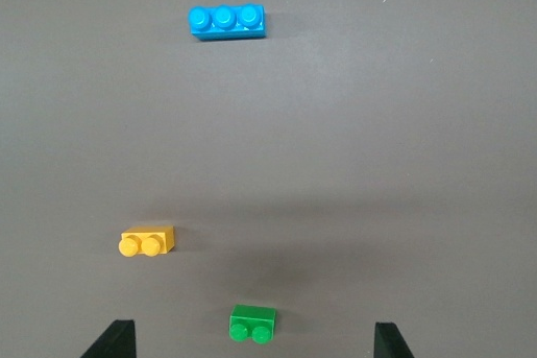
As the camera sees it, are both 'the gripper isn't right of the yellow block at pixel x=146, y=240' and 'the yellow block at pixel x=146, y=240 isn't left of the gripper' true?
=> no
In normalised coordinates running from -1 at the right edge to +1 at the left edge, is the yellow block at pixel x=146, y=240's horizontal coordinate positive or negative?
=> positive
